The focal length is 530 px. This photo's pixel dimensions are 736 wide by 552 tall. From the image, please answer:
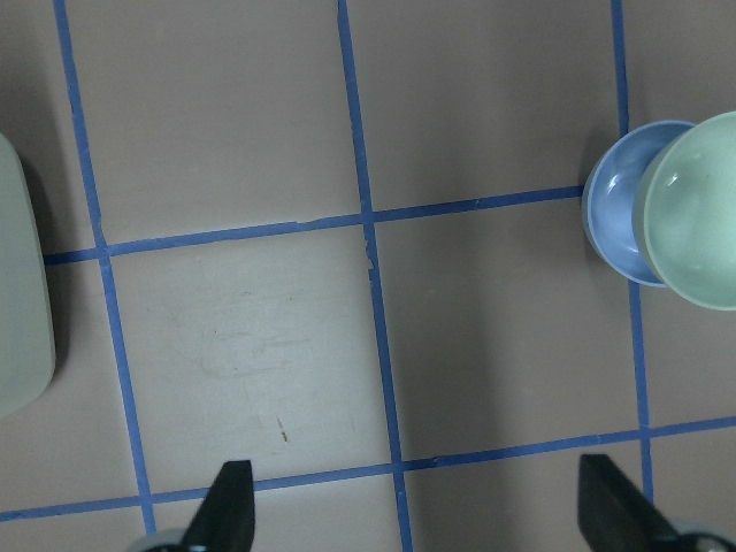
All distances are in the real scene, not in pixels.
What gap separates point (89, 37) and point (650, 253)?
0.494m

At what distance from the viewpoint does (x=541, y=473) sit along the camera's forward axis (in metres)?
0.513

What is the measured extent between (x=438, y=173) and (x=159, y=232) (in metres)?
0.256

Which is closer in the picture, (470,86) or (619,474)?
(619,474)

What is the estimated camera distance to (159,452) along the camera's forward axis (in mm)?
498

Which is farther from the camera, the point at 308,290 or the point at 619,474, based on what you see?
the point at 308,290

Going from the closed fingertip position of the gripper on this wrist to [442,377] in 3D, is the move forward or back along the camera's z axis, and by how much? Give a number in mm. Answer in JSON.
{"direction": "forward", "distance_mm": 339}

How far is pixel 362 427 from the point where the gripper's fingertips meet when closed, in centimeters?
35.2

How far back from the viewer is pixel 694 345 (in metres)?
0.505

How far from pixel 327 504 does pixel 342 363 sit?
0.453 feet

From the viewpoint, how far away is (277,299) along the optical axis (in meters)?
0.486

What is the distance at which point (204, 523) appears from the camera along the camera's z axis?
0.372 feet

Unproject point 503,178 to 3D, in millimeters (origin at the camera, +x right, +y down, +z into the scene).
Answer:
(118, -87, 481)

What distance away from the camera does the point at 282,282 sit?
48.4 cm

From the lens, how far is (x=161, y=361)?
19.23 inches

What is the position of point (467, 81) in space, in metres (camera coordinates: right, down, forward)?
(0.083, -0.172, 0.470)

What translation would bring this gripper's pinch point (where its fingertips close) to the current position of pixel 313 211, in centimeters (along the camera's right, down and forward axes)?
(-6.5, -11.6, 31.8)

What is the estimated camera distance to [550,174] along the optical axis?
1.582 ft

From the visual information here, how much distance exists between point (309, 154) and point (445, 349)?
8.52 inches

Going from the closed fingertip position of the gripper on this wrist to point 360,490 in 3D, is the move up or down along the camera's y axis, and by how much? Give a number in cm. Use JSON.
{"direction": "down", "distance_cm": 14.7}

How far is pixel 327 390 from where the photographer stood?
0.496 m

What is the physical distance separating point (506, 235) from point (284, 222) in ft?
0.663

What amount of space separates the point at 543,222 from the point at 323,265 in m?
0.204

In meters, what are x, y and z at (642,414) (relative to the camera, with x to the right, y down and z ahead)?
(0.259, 0.134, 0.510)
